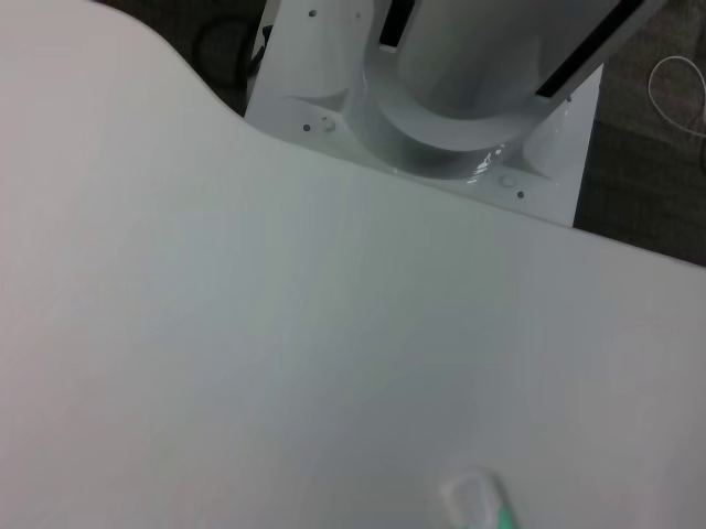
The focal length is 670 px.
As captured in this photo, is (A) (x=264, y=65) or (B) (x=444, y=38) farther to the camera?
(A) (x=264, y=65)

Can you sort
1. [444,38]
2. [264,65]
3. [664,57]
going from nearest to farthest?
[444,38]
[264,65]
[664,57]

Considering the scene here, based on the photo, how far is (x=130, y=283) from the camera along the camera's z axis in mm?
195

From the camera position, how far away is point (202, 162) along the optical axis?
20.6 centimetres

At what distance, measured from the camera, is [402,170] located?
2.473 feet

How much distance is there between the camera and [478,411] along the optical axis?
0.667 ft

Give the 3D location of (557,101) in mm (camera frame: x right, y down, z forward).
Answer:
(185, -155, 631)

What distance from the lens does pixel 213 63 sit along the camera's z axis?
1000mm

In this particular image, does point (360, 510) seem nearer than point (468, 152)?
Yes

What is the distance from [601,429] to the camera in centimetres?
20.8

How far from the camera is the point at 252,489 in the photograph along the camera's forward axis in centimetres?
18.9

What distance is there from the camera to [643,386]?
21.3cm

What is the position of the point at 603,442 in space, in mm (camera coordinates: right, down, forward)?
(75, 54, 207)

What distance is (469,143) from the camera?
0.675 metres

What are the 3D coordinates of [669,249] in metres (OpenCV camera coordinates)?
(0.489, -0.027, 1.069)

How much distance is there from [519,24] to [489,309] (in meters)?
0.390

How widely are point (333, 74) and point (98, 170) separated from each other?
58.0 centimetres

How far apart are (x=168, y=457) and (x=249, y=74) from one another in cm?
72.8

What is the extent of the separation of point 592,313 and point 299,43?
63.0cm

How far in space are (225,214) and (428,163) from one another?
544 mm

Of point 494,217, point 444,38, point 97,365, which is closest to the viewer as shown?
point 97,365

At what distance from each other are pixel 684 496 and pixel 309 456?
0.116 m

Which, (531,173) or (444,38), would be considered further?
(531,173)
